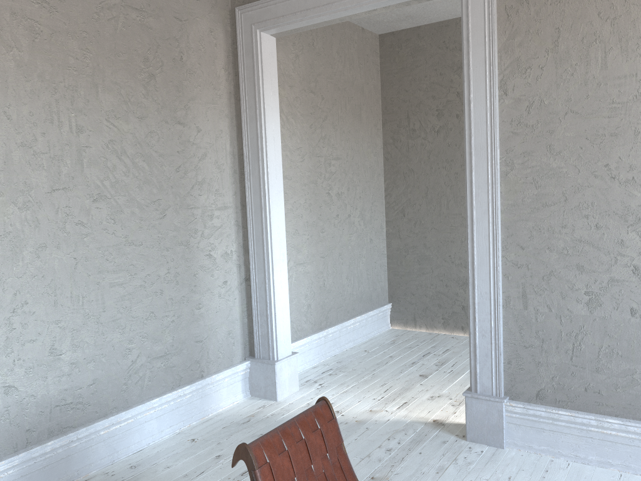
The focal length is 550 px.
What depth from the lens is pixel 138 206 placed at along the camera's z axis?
3512mm

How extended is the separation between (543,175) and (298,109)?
98.5 inches

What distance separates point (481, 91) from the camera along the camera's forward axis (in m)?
3.21

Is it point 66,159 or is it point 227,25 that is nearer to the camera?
point 66,159

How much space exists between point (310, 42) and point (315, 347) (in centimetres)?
279

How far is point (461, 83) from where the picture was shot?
5.69 meters

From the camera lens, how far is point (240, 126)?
13.9 feet

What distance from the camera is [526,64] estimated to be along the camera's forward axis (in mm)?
3089

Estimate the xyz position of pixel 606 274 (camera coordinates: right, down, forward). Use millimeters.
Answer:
(1402, 179, 2970)

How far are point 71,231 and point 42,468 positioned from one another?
1.29m

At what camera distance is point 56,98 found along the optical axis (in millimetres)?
3060

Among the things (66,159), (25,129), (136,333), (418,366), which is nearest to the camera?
(25,129)

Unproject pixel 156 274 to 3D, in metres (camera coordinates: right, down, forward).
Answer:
(-1.23, 0.22, 3.64)

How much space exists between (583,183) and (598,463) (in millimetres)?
1538

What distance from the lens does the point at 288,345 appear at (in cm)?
437

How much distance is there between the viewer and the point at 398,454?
3.30 m

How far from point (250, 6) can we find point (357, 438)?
3.11 meters

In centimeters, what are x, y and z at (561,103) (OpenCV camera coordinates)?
(118, -75, 301)

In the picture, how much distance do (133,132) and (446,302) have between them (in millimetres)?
3758

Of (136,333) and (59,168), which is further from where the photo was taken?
(136,333)

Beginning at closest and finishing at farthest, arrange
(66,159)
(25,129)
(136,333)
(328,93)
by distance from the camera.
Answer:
1. (25,129)
2. (66,159)
3. (136,333)
4. (328,93)

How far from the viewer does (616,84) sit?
2861mm

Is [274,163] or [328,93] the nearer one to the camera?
[274,163]
